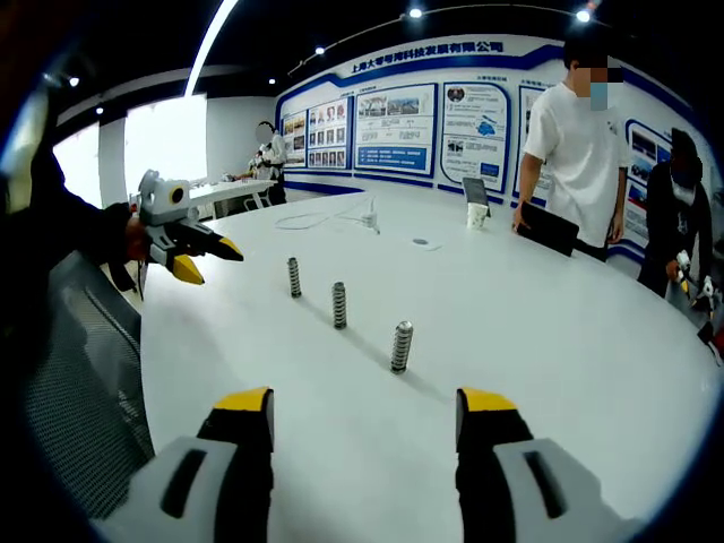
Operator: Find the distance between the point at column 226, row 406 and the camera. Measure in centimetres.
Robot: 7.8
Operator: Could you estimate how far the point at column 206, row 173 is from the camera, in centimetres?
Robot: 326.0
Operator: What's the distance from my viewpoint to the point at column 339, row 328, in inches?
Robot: 11.0
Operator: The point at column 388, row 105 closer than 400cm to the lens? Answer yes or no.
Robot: Yes.
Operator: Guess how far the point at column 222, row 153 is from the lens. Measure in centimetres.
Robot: 332.7
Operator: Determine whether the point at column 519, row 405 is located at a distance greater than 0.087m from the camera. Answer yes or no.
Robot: Yes.
